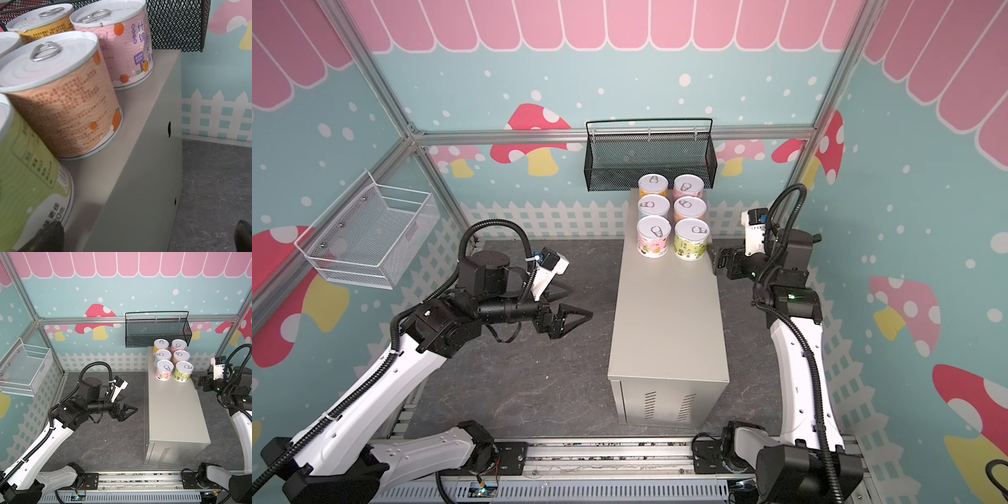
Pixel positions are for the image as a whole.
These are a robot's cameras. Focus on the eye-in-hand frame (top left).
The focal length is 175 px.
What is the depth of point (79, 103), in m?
0.11
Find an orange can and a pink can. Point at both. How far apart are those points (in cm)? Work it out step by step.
Orange can: pixel (60, 100), depth: about 10.4 cm
Pink can: pixel (119, 38), depth: about 15.6 cm
Difference across the image: about 6.6 cm
Depth difference = 15.6 - 10.4 = 5.2 cm
Straight-line distance = sqrt(difference across the image^2 + depth difference^2) = sqrt(6.6^2 + 5.2^2) = 8.4 cm
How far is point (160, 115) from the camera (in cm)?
19.2
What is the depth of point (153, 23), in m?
0.24
